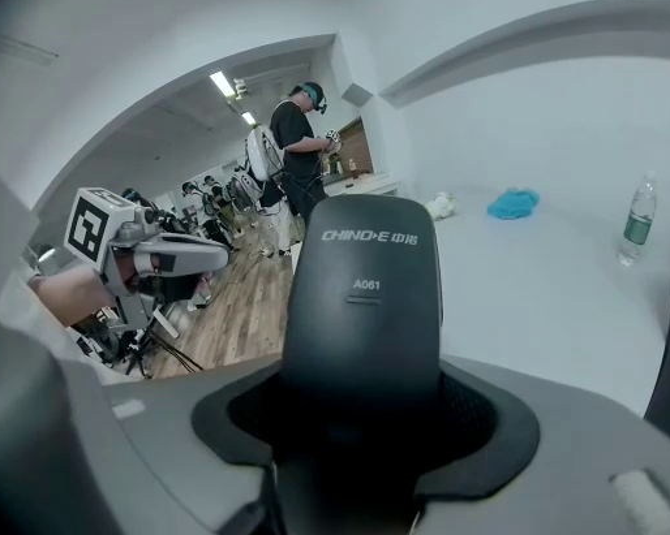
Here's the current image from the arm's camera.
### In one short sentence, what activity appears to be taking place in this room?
People wearing head-mounted gear and backpack-like equipment appear to be recording manipulation tasks with hand-held or wrist-worn devices.

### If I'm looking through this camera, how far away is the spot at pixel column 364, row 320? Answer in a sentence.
Judging by eye, the spot at pixel column 364, row 320 is 3.1 inches from the camera.

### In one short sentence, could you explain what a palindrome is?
A palindrome is a word or phrase that reads the same forwards and backwards, such as "level".

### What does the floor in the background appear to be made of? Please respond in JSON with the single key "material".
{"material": "wood or wood-look planks"}

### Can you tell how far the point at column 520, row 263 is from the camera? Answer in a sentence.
From the lens, the point at column 520, row 263 is about 13.2 inches away.

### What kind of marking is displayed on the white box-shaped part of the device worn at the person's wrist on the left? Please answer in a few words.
A black-and-white square fiducial marker

